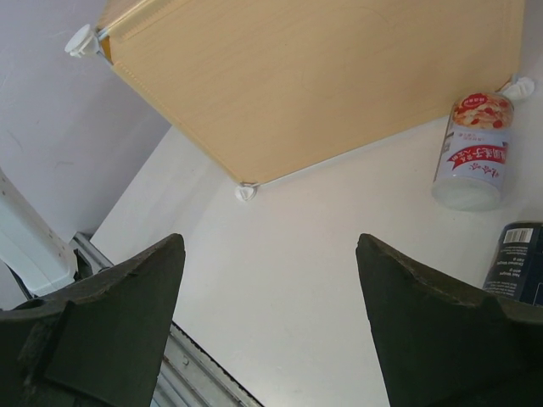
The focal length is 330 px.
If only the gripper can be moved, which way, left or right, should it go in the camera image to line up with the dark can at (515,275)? right
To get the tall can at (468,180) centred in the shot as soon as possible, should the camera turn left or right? right
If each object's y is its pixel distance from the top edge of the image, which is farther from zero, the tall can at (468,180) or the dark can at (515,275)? the dark can
